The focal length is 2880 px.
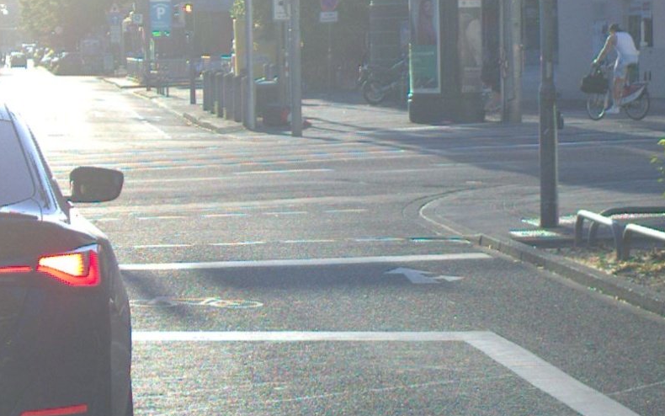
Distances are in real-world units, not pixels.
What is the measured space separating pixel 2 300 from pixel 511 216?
19.3 metres

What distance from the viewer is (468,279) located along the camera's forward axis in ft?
67.1

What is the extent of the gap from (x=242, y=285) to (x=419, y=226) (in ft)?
24.2

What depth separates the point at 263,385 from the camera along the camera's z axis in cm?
1382

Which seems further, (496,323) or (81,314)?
(496,323)

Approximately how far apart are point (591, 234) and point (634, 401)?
36.7ft

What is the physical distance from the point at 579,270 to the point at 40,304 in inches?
515

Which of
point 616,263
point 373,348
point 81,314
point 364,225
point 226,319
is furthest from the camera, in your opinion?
point 364,225

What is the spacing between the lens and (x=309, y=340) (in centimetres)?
1589

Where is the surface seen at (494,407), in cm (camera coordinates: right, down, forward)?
(72, 88, 1287)

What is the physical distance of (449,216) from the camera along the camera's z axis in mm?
28221

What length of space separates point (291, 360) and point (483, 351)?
116 centimetres

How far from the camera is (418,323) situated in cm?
1706

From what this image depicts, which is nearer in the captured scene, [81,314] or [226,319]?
[81,314]

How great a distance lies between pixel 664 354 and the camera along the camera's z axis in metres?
15.4

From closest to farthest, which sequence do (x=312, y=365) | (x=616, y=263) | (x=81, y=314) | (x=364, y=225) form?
(x=81, y=314), (x=312, y=365), (x=616, y=263), (x=364, y=225)

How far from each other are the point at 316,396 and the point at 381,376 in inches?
35.7

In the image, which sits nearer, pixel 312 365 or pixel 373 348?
pixel 312 365

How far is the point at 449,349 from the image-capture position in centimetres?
1554

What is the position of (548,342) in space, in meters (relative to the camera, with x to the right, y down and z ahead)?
(1.19, 0.74, 16.02)

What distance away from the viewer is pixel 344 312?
17.8m

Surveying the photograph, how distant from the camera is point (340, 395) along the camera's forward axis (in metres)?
13.4

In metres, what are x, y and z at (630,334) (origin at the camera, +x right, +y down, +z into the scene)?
(1.69, 0.71, 16.46)
